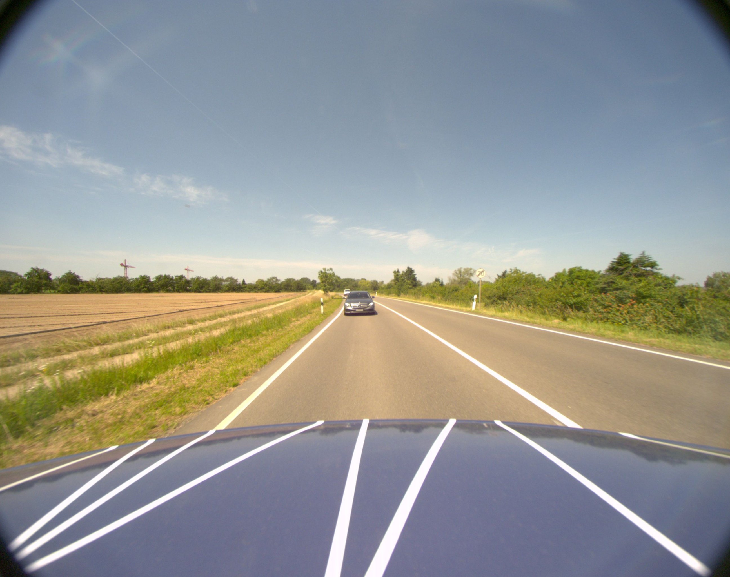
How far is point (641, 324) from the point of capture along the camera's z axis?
30.2 ft

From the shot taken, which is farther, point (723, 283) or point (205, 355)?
point (723, 283)

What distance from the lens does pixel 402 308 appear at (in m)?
20.8

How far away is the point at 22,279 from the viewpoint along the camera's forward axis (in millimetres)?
66063

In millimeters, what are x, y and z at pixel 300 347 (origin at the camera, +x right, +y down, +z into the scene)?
(-1996, 1688, 7730)

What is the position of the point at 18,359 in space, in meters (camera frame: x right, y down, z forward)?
(-8.47, 1.66, 6.25)

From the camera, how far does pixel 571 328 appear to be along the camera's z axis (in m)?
10.3

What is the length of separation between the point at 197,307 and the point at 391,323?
21303 mm

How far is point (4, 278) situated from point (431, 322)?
10915 cm

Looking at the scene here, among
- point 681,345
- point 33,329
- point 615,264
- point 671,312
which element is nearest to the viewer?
point 681,345

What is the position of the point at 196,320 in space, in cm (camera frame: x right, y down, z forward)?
(-893, 155, 1349)

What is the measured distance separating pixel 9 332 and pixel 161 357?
11.7m

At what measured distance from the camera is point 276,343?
8.62 metres

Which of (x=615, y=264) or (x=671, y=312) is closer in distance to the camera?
(x=671, y=312)

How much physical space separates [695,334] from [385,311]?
13997mm

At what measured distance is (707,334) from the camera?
805 cm

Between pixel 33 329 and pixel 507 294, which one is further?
pixel 507 294

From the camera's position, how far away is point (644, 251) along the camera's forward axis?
1684 inches

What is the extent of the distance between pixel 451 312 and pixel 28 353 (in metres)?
17.2

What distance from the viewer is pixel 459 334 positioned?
8945 mm

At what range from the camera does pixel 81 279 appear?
73533 mm

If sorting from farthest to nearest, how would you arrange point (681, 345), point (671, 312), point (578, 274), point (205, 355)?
point (578, 274) > point (671, 312) > point (681, 345) > point (205, 355)

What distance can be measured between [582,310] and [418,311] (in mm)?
8795
